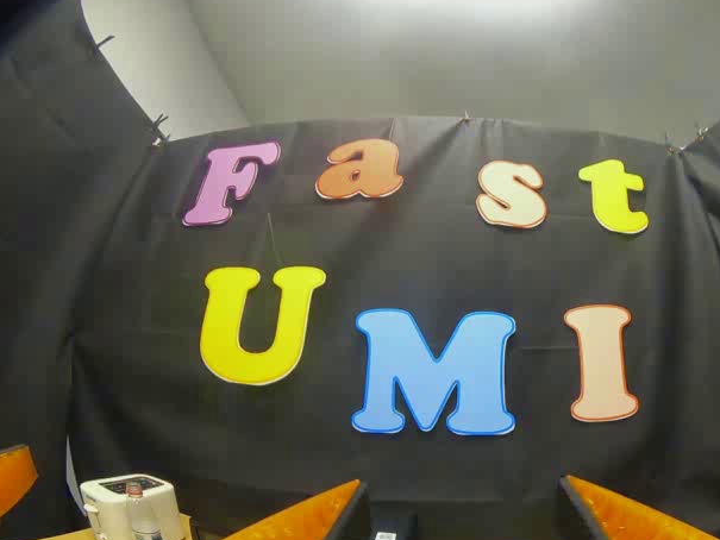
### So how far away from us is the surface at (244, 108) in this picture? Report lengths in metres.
2.471 metres

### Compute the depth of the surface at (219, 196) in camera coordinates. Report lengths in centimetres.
110.9 centimetres

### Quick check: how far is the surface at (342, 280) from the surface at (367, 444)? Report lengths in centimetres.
42.0 centimetres

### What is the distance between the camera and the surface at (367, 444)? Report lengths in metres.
0.724 metres

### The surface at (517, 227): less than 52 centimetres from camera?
No

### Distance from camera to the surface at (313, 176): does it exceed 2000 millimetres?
No

